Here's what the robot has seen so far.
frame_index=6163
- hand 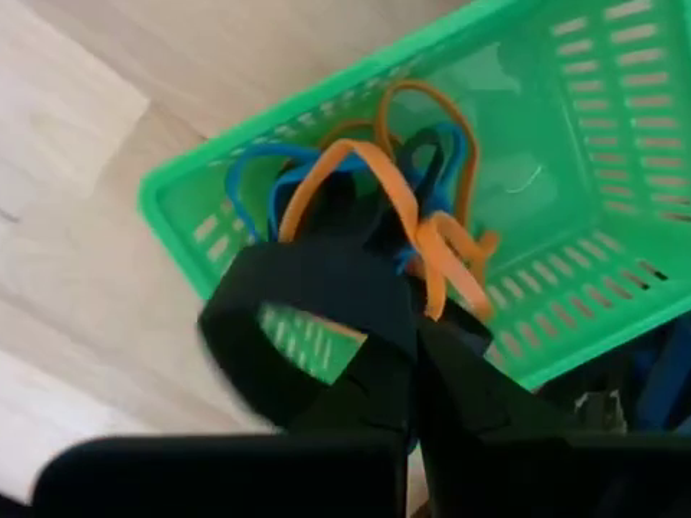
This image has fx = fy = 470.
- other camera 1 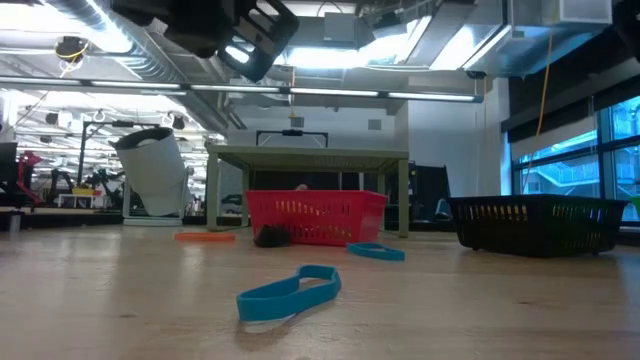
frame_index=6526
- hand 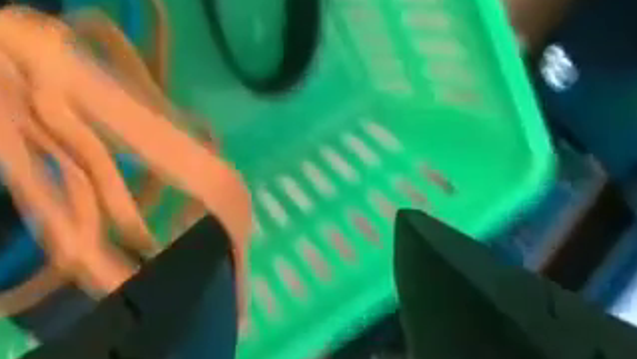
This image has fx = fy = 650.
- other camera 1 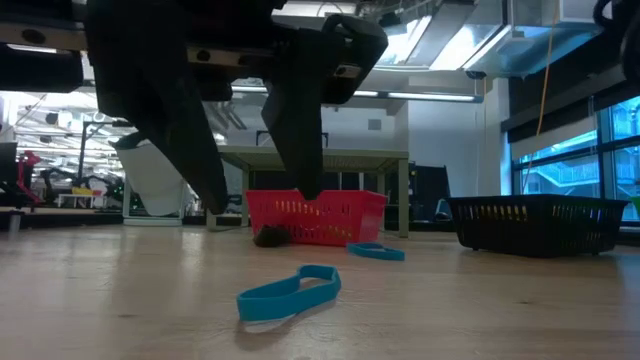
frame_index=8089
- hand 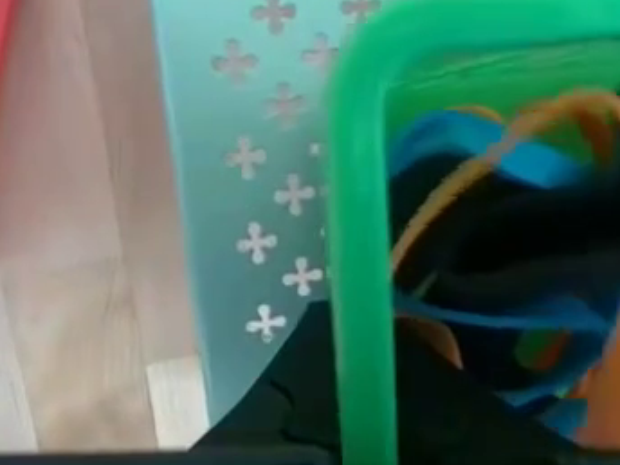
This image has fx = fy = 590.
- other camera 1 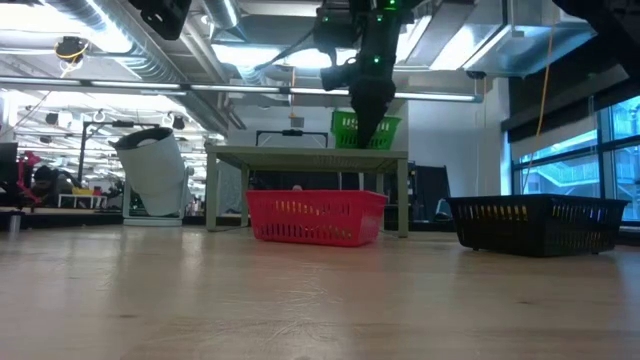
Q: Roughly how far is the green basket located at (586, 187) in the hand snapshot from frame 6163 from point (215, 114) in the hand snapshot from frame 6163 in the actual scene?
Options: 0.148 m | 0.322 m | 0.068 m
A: 0.148 m
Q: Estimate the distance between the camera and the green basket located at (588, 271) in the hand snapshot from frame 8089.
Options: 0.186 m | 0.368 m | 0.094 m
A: 0.094 m
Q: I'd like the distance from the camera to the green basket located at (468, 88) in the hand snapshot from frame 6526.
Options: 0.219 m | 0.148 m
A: 0.148 m
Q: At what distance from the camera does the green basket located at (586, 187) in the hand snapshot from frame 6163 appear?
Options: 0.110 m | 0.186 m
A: 0.186 m
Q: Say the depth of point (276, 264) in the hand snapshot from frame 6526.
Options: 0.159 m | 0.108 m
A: 0.159 m
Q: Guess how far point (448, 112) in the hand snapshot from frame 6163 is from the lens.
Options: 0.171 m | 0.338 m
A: 0.171 m
